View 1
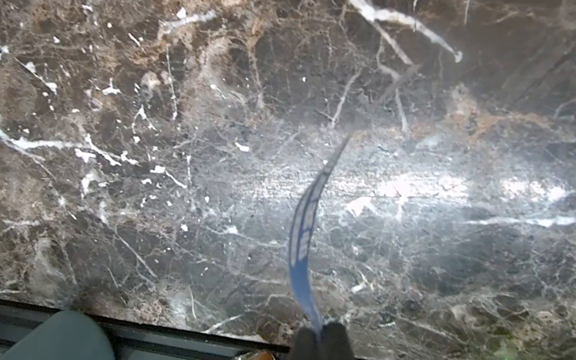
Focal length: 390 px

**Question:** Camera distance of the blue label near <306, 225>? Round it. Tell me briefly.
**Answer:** I'd say 25 cm.

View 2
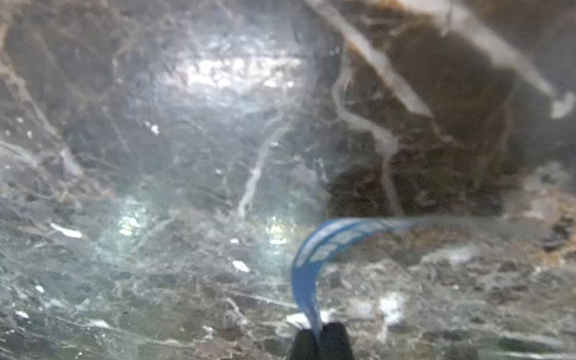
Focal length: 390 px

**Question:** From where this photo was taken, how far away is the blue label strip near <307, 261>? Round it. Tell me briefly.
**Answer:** It's roughly 11 cm from the lens.

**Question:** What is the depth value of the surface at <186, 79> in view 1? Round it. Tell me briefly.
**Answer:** Its depth is about 25 cm.

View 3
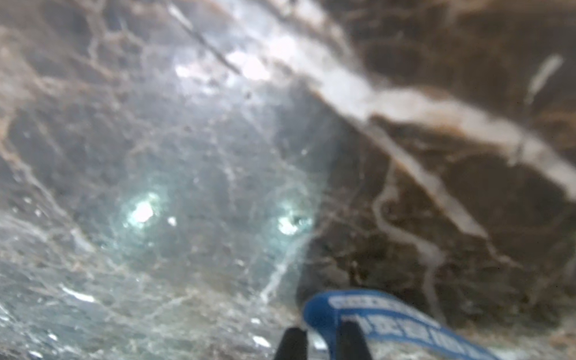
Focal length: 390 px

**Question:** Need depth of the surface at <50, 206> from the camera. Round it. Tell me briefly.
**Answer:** It's roughly 10 cm from the lens.

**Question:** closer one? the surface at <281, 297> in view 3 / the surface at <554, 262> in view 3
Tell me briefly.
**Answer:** The surface at <554, 262> in view 3, it seems.

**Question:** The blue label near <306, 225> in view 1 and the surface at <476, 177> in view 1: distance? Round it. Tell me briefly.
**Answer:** The distance is about 10 cm.

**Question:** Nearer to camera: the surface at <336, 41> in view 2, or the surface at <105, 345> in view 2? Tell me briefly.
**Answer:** The surface at <336, 41> in view 2.

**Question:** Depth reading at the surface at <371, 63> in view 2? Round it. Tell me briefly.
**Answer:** That's 7 cm.

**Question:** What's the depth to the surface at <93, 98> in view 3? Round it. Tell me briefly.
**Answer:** 7 cm or so.

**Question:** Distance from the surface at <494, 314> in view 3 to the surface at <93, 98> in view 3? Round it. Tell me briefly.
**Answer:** 8 cm or so.

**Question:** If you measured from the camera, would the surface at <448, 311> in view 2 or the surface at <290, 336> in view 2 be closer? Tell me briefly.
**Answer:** I'd say the surface at <448, 311> in view 2.

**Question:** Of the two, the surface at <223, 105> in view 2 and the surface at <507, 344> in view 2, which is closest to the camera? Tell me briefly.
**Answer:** The surface at <223, 105> in view 2 is closer to the camera.

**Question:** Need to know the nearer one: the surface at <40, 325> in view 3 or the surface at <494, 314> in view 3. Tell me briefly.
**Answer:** That's the surface at <494, 314> in view 3.

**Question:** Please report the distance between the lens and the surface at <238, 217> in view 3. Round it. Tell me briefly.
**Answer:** I'd estimate 8 cm.

